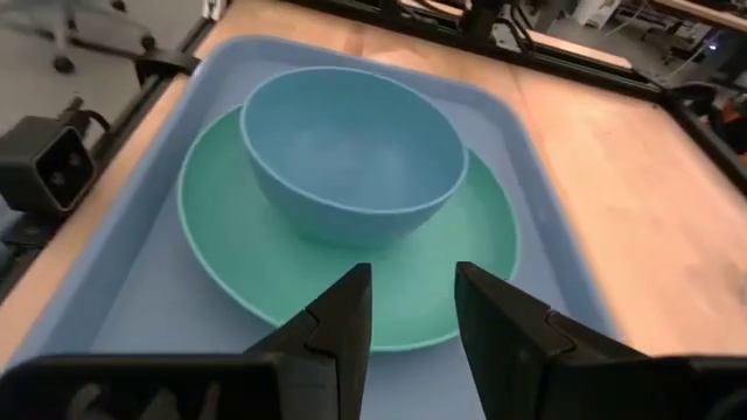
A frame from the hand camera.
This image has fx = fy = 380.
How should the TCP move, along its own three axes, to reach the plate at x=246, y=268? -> left by 9.2 centimetres, then down by 6.2 centimetres, then forward by 11.4 centimetres
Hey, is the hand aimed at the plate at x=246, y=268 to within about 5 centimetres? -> no
